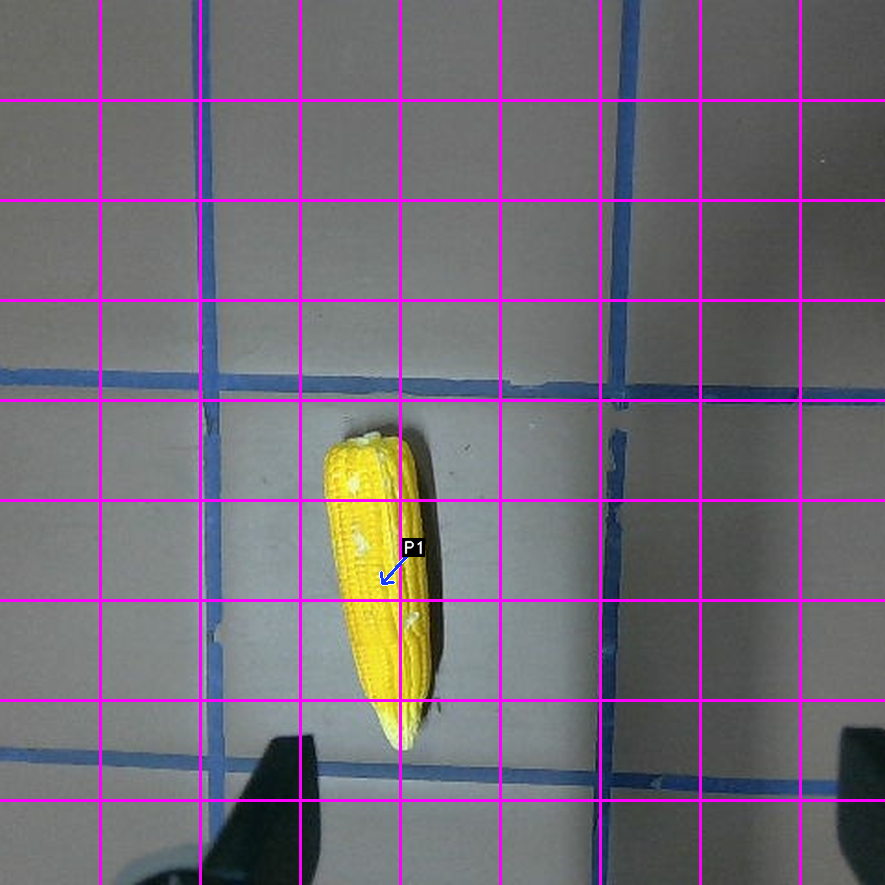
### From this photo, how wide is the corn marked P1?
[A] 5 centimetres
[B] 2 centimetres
A

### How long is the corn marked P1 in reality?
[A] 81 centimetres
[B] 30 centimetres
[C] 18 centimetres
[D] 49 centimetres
C

